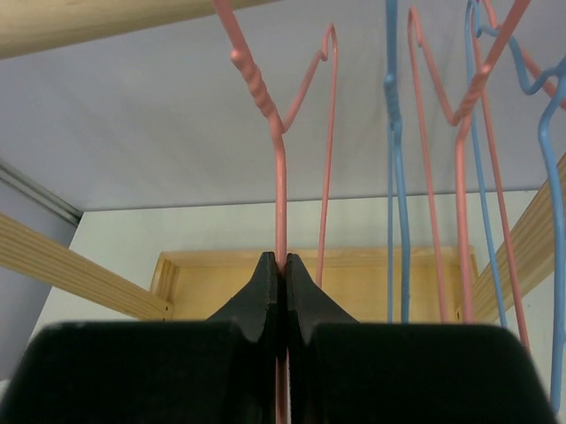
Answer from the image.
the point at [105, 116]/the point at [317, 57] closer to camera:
The point at [317, 57]
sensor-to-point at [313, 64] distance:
17.0 in
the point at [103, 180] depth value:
28.9 in
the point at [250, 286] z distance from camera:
4.1 in
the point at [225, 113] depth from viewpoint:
20.7 in
